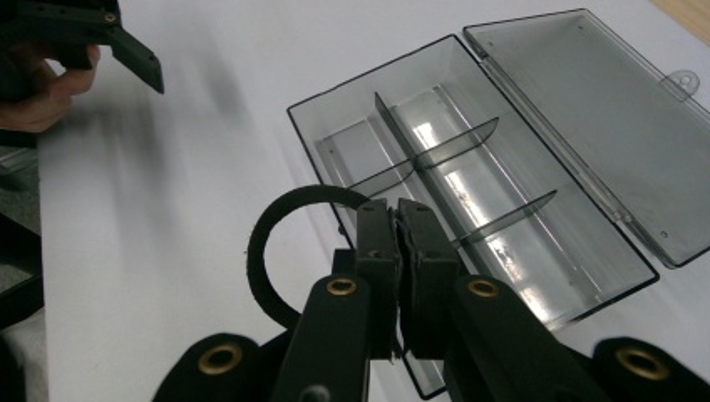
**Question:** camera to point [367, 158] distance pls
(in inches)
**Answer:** About 10.4 inches from the camera.

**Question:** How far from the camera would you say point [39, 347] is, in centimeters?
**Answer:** Maybe 36.3 centimeters.

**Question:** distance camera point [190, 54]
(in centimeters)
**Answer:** The depth is 33.9 centimeters.

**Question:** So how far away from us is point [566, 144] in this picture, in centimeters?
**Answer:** Roughly 19.7 centimeters.

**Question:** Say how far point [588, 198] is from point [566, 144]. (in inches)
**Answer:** Just about 1.2 inches.

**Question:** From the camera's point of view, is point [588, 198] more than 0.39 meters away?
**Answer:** no

